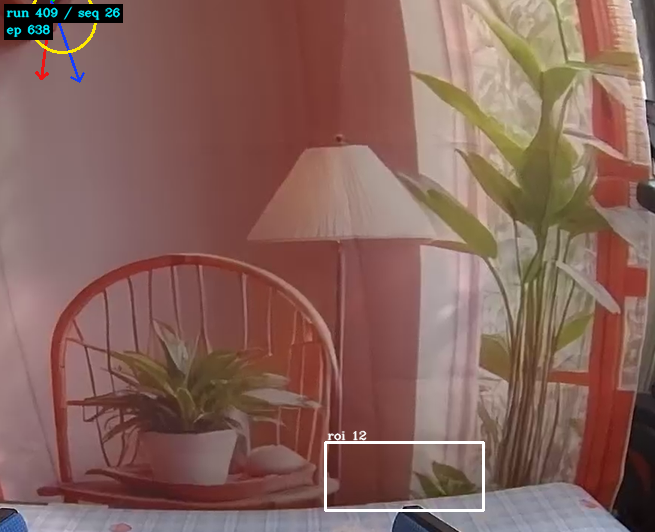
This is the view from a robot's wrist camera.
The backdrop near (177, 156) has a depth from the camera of 69.8 centimetres.
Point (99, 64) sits 67.1 centimetres from the camera.
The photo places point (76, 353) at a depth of 72.3 centimetres.
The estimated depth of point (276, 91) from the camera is 69.9 centimetres.
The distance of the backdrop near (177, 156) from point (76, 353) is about 30.8 centimetres.
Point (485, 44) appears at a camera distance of 71.8 centimetres.
